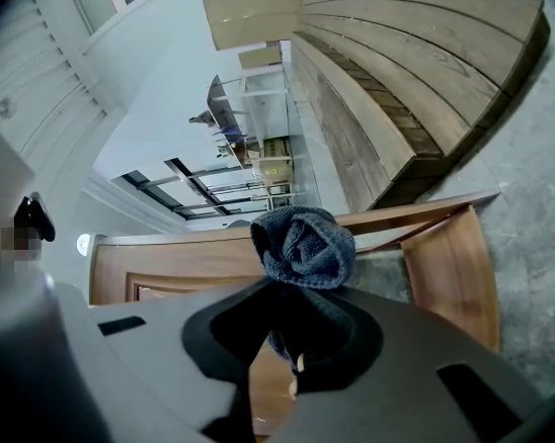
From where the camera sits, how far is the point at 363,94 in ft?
0.929

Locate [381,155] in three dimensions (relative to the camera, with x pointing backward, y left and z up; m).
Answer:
(-0.287, -0.237, 0.150)

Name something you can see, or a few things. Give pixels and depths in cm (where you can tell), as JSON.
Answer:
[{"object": "cloth", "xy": [305, 244]}, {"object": "door", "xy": [171, 255], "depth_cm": 15.2}]

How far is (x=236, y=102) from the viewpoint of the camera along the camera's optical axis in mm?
1498

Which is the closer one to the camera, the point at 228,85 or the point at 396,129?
the point at 396,129

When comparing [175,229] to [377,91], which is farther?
[175,229]

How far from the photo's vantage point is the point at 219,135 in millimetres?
1469

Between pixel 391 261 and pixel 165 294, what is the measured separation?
2.050 ft

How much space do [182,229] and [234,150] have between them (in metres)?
5.246

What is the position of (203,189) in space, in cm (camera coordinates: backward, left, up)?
(-416.5, 215.0, 88.7)

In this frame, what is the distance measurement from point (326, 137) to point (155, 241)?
0.753 meters

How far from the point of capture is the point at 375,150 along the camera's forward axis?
12.01 inches

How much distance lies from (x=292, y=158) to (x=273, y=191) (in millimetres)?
965

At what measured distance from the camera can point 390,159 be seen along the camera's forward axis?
10.17 inches

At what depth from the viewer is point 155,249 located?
0.515ft

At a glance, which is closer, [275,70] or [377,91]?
[377,91]

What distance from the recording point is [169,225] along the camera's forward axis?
5175mm

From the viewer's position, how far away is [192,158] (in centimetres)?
307.8
